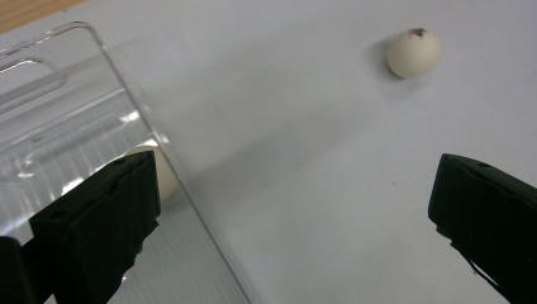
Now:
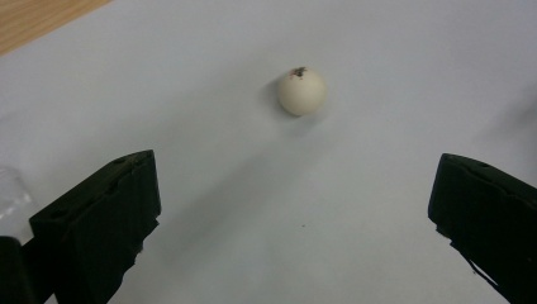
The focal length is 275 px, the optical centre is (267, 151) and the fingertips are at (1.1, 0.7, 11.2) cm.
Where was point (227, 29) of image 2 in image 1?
out of view
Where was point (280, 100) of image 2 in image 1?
[388, 59]
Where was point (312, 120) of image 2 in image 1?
[415, 85]
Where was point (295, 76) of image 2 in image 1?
[415, 36]
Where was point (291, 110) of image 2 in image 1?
[397, 72]
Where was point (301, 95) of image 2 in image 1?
[412, 56]
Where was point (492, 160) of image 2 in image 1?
out of view
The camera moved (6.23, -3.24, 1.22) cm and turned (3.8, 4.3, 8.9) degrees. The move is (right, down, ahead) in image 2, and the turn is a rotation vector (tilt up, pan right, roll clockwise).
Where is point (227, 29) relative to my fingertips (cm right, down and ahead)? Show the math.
In image 1: out of view, so can't triangulate
Depth ≈ 25.9 cm
Right of the camera = (x - centre x) * depth / focal length = (227 - 267) * 25.9 / 275 = -3.8 cm
Down from the camera = (y - centre y) * depth / focal length = (29 - 151) * 25.9 / 275 = -11.5 cm
Offset = (right, down, depth) - fingertips = (-3.8, -11.5, 25.9) - (1.1, 0.7, 11.2) = (-4.9, -12.2, 14.7) cm
Between the fingers? no
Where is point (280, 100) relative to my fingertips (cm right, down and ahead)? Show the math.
In image 1: (388, 59)
Lens distortion: small
With the camera's turn undone = (388, 59) rotated by (-3.8, -4.3, -8.9) degrees = (349, 66)
Shift in x = 349 - 280 = 69 px
Pixels from centre = 349 - 267 = 82 px
Depth = (focal length * move right - pixels from centre * move ahead) / shift = (275 * 6.23 - 82 * 1.22) / 69 = (1713.25 - 100.04) / 69 = 1613.21 / 69 = 23.4 cm
Right of the camera = (x - centre x) * depth / focal length = (280 - 267) * 23.4 / 275 = 1.1 cm
Down from the camera = (y - centre y) * depth / focal length = (100 - 151) * 23.4 / 275 = -4.3 cm
Offset = (right, down, depth) - fingertips = (1.1, -4.3, 23.4) - (1.1, 0.7, 11.2) = (0.0, -5.0, 12.2) cm
Between the fingers? no
